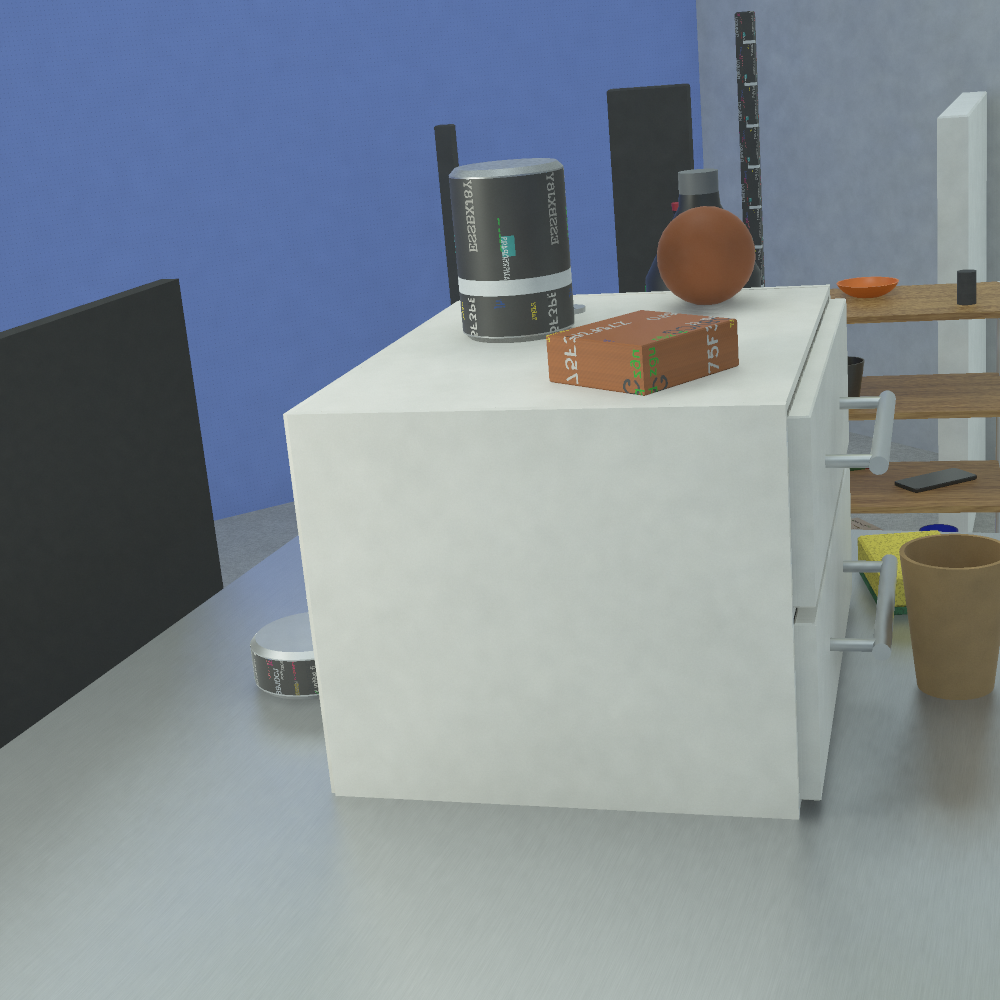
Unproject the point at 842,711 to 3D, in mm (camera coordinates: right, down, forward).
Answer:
(215, 133, 980)

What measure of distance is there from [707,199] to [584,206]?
150.91 inches

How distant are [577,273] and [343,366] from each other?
86.1 cm

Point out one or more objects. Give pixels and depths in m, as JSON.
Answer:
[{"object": "cup", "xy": [953, 612], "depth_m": 0.958}, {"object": "can", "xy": [512, 249], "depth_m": 0.983}]

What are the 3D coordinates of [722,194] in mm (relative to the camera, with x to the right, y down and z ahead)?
(726, -997, 5100)

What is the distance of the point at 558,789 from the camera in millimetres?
888

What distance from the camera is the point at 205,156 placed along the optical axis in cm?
426.4

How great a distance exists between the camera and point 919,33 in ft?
13.923

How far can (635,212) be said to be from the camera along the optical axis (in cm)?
346.4

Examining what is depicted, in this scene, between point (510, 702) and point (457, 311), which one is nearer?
point (510, 702)

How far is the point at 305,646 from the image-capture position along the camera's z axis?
1.068 metres

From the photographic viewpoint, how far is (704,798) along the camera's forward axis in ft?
2.841

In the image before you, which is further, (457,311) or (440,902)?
(457,311)

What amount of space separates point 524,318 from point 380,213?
3.668 meters

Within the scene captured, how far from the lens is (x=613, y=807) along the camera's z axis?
34.75 inches

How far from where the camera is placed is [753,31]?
4009 millimetres

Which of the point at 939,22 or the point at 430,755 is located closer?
the point at 430,755

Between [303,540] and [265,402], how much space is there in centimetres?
368.0
